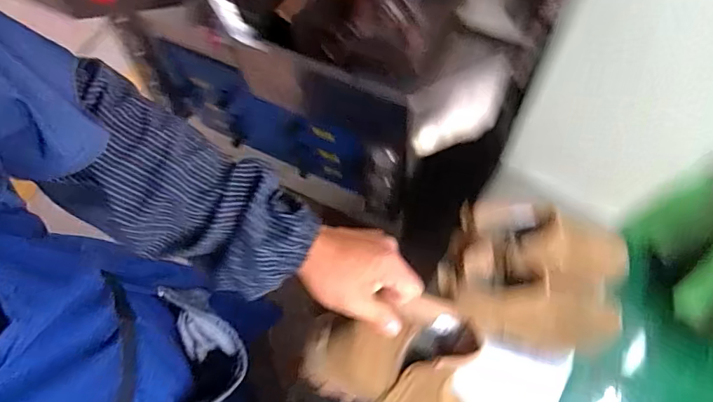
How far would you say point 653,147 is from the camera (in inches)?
26.22

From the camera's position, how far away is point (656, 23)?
0.552 meters

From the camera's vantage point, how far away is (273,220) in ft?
1.431

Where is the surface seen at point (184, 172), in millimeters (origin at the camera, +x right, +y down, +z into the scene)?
(-156, -26, 433)

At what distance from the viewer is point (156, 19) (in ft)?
3.370

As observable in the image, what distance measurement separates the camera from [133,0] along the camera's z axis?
2.740 feet

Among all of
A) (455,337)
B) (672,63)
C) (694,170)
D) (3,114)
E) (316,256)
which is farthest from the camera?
(694,170)

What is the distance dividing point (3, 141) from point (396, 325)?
1.175 feet

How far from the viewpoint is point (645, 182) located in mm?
699

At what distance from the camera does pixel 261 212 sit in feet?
1.413

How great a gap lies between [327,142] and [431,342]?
2.425 ft

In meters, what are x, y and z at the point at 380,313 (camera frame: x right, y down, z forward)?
(0.023, 0.112, 0.465)

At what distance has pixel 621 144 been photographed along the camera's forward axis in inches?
27.11

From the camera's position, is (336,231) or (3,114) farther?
(336,231)

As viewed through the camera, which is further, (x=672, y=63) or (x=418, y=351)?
(x=672, y=63)

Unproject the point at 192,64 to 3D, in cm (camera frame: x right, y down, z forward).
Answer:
(-40.3, -33.2, 116.9)

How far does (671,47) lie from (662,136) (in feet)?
0.439

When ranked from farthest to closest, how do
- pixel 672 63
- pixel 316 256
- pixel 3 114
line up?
pixel 672 63 > pixel 316 256 > pixel 3 114

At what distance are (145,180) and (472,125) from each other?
1.512 ft

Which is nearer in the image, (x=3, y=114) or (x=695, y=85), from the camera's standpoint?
(x=3, y=114)

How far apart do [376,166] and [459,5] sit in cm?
47.2

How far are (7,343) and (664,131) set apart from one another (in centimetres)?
74.1

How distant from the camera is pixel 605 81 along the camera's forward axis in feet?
2.091
